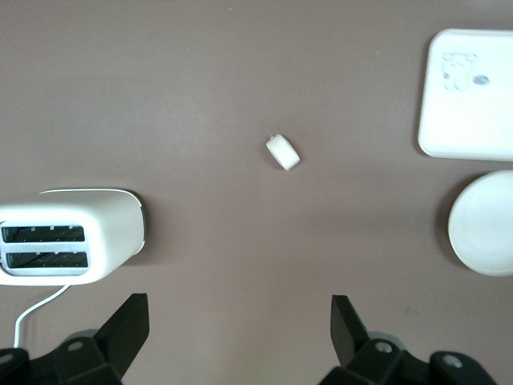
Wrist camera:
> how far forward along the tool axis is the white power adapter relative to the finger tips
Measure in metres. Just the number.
0.405
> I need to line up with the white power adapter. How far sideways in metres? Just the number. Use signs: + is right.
0.052
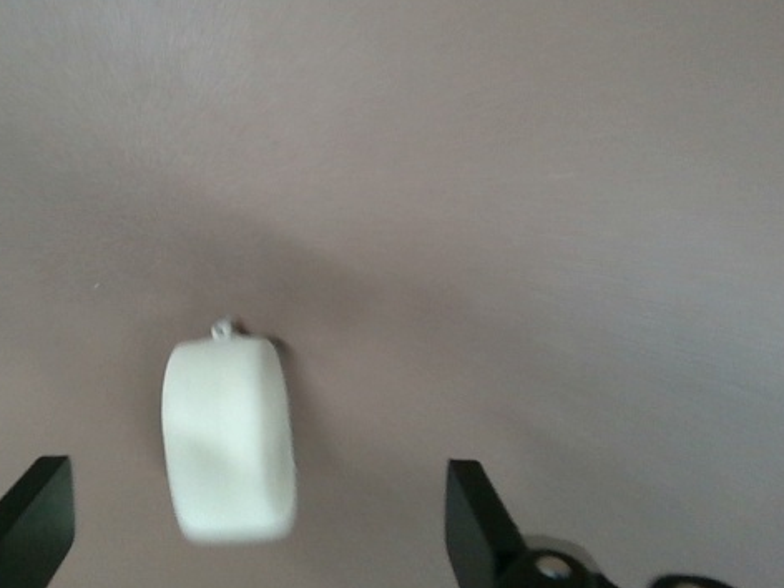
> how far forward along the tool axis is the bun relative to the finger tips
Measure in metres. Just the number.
0.020
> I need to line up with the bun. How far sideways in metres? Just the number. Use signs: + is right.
-0.009
